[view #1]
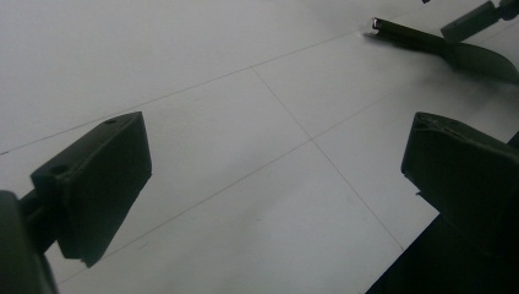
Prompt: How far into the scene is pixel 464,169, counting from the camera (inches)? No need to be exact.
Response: Approximately 3 inches

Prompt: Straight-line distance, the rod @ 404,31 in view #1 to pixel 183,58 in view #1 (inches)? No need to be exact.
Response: Approximately 10 inches

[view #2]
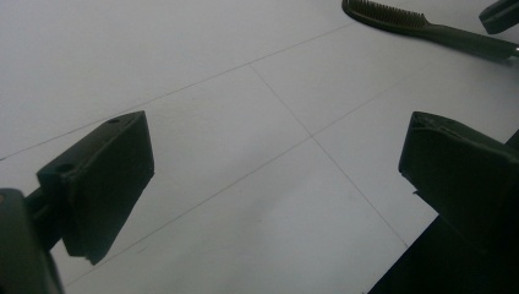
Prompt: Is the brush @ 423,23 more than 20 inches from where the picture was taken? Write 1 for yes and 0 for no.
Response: 0

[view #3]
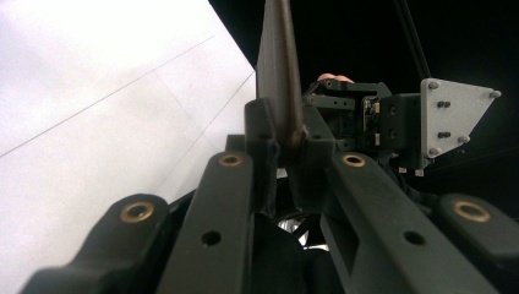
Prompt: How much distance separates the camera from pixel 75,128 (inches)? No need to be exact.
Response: Approximately 8 inches

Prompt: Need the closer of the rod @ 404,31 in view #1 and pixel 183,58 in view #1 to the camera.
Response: Pixel 183,58 in view #1

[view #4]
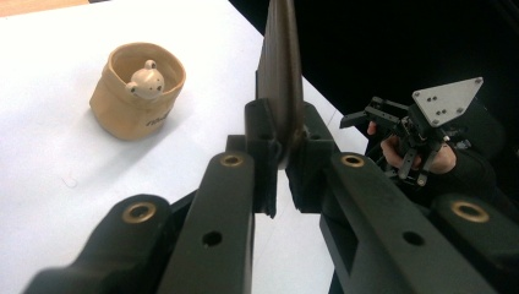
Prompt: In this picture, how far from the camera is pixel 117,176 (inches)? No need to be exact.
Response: Approximately 11 inches

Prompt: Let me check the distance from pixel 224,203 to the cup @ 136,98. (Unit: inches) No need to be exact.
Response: Approximately 8 inches

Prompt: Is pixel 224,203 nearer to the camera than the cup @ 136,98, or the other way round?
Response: Pixel 224,203

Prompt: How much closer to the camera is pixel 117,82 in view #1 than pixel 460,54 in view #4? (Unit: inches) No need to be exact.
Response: 31 inches

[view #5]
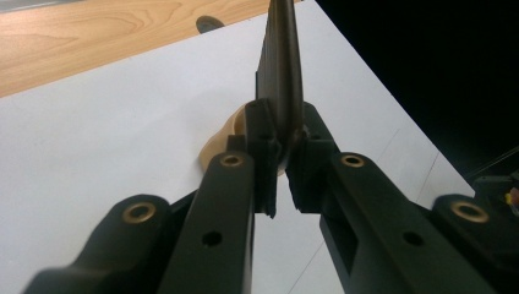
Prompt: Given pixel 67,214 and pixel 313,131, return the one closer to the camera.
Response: Pixel 313,131

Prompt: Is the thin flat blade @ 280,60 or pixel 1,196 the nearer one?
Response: The thin flat blade @ 280,60

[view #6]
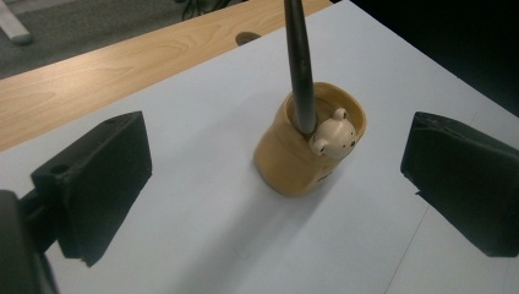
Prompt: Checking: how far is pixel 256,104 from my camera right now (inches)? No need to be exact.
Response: Approximately 12 inches

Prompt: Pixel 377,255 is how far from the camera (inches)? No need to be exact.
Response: Approximately 10 inches

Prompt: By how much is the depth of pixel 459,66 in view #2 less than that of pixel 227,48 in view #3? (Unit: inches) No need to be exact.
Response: 7 inches

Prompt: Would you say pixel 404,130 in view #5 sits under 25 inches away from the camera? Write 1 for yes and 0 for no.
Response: 1

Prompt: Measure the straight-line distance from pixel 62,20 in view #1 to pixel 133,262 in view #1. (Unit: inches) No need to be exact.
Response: Approximately 9 inches

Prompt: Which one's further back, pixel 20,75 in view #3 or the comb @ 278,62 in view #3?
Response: Pixel 20,75 in view #3

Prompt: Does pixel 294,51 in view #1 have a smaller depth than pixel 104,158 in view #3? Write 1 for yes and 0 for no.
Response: 0

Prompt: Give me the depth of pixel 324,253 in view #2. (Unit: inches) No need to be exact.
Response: Approximately 7 inches

